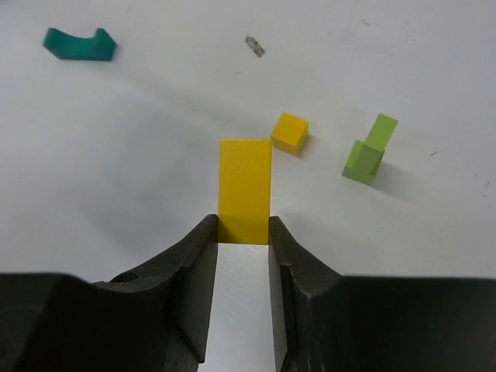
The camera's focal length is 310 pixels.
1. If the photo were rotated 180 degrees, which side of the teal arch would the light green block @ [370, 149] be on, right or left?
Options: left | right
left
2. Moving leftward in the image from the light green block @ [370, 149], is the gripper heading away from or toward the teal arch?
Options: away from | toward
toward
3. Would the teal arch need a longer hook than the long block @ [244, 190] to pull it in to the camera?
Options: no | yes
yes
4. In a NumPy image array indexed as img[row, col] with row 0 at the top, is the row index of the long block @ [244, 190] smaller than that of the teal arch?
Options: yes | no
no
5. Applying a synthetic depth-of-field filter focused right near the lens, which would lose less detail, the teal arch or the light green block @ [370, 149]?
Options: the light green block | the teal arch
the light green block
